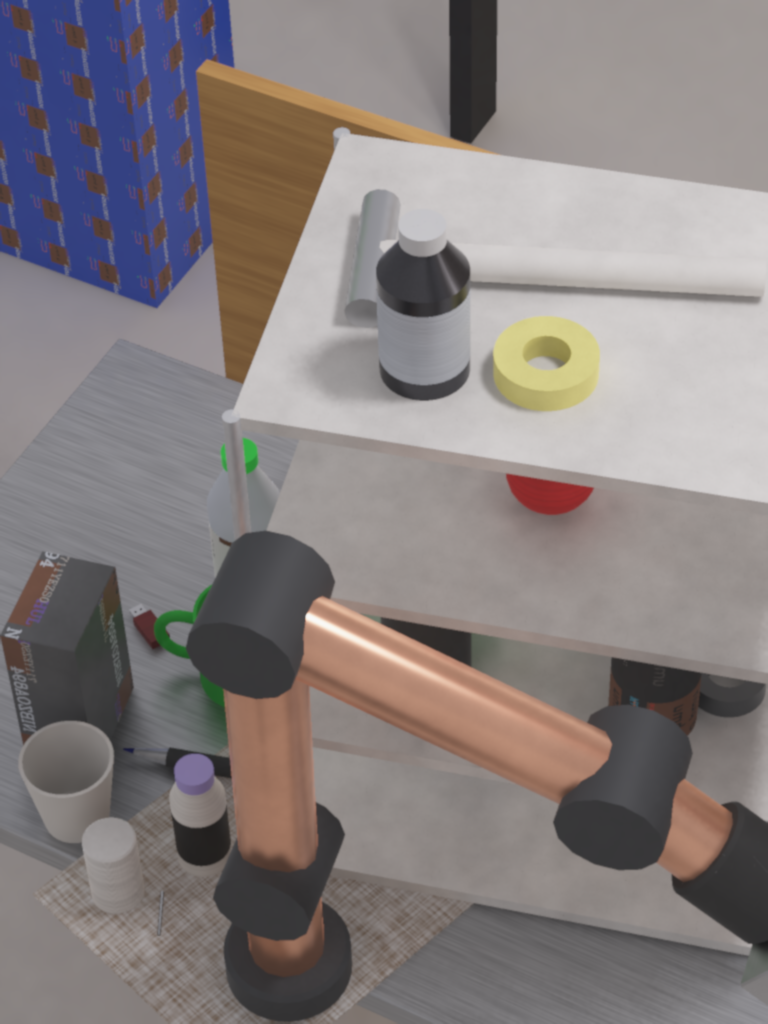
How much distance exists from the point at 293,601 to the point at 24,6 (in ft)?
6.09

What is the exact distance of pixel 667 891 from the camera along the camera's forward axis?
204.5cm

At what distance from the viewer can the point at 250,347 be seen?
271.9 cm

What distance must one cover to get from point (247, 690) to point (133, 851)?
14.41 inches

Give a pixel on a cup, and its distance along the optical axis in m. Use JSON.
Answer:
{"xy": [68, 776], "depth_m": 2.124}

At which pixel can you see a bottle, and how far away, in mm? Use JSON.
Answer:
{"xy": [423, 310], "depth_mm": 1646}

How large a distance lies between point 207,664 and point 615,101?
7.839ft

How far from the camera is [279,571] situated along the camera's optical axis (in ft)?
5.50

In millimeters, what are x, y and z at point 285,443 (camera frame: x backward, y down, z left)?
(-2395, -63, 90)

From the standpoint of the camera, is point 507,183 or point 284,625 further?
point 507,183

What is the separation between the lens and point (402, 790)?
6.940 ft

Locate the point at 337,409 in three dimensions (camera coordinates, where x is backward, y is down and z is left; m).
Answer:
(-1.703, -0.067, 0.030)

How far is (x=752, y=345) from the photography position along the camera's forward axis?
1.73 meters

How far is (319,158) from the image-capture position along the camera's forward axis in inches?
97.22

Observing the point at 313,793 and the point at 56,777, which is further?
the point at 56,777

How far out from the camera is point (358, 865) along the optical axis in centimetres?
206.8

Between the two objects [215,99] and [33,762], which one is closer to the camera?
[33,762]

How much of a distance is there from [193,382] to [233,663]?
2.648 ft

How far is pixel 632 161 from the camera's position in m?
3.83
